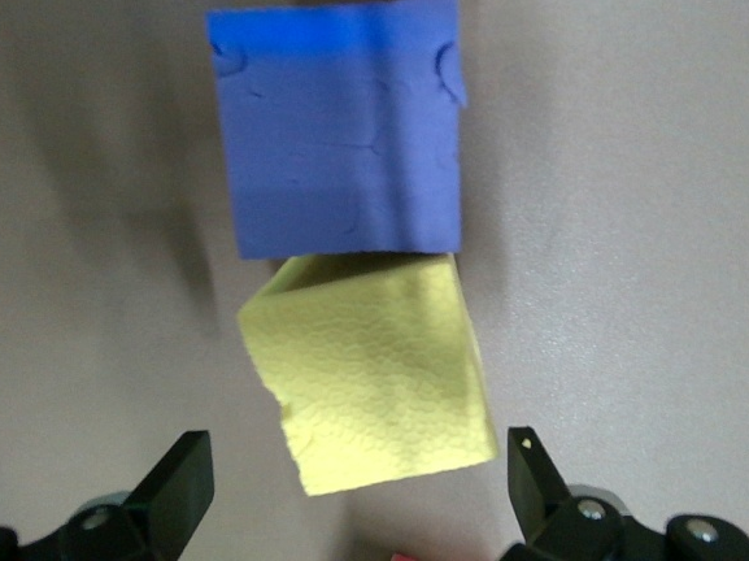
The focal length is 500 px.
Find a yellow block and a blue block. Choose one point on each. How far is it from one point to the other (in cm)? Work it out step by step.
Yellow block: at (360, 340), depth ≈ 13.3 cm
Blue block: at (343, 96), depth ≈ 12.2 cm
Offset across the image ≈ 6.1 cm
Depth offset = 13.3 - 12.2 = 1.1 cm
Distance = sqrt(offset across the image^2 + depth offset^2) = sqrt(6.1^2 + 1.1^2) = 6.2 cm
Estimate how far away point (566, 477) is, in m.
0.209
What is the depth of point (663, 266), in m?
0.185
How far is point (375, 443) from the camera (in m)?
0.140
